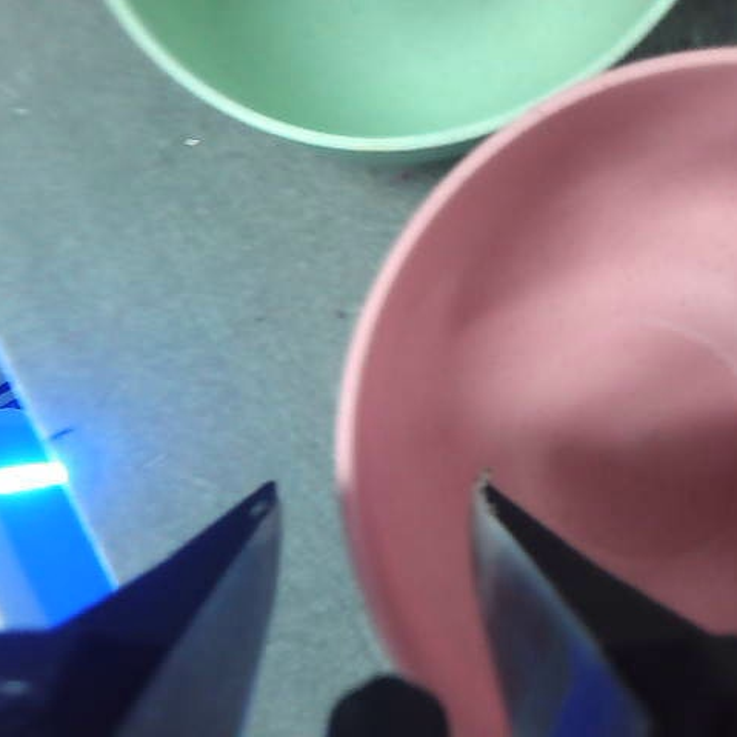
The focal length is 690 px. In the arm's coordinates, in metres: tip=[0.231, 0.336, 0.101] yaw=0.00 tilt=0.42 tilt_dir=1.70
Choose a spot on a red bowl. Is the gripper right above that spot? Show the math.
Red bowl: pixel (642, 353)
Going straight down, the gripper lands at: (376, 498)
Error right in the picture ~ 0.073 m
Error up in the picture ~ 0.033 m
Picture right, in the arm's axes = (cos(yaw), sin(yaw)) = (cos(0.00), sin(0.00)) = (1.000, 0.000)
Picture up, in the arm's axes = (-sin(yaw), cos(yaw)) = (0.000, 1.000)
Move = error right * picture right + error up * picture up = 0.073 * (1.000, 0.000) + 0.033 * (0.000, 1.000) = (0.073, 0.033) m
Goal = tip + move = (0.231, 0.336) + (0.073, 0.033) = (0.304, 0.369) m
Distance to move = sqrt(0.073**2 + 0.033**2) = 0.080 m
Lined up (within 0.02 m)? 0.080 >= 0.02, so no
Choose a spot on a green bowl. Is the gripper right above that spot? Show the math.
Green bowl: pixel (403, 68)
Going straight down, the gripper lands at: (376, 498)
Error right in the picture ~ 0.003 m
Error up in the picture ~ 0.119 m
Picture right, in the arm's axes = (cos(yaw), sin(yaw)) = (cos(0.00), sin(0.00)) = (1.000, 0.000)
Picture up, in the arm's axes = (-sin(yaw), cos(yaw)) = (0.000, 1.000)
Move = error right * picture right + error up * picture up = 0.003 * (1.000, 0.000) + 0.119 * (0.000, 1.000) = (0.003, 0.119) m
Goal = tip + move = (0.231, 0.336) + (0.003, 0.119) = (0.234, 0.455) m
Distance to move = sqrt(0.003**2 + 0.119**2) = 0.119 m
Lined up (within 0.02 m)? 0.119 >= 0.02, so no
